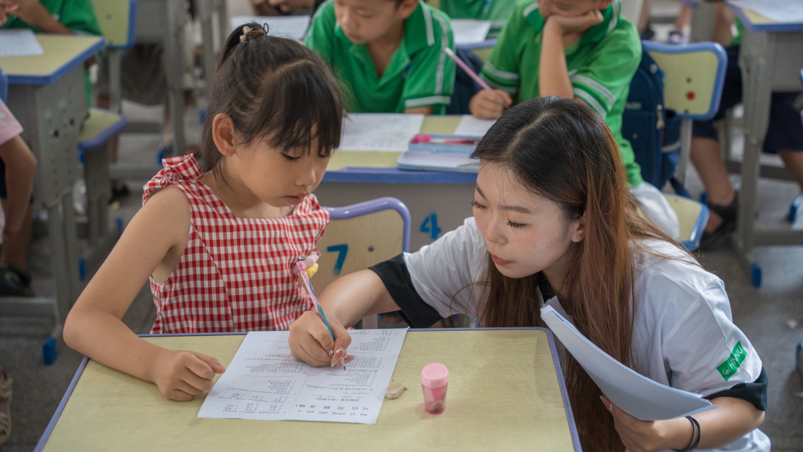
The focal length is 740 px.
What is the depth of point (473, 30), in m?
2.934
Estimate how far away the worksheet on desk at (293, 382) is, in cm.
98.9
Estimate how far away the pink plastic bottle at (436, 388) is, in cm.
91.7
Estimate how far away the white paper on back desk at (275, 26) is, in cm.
291.4
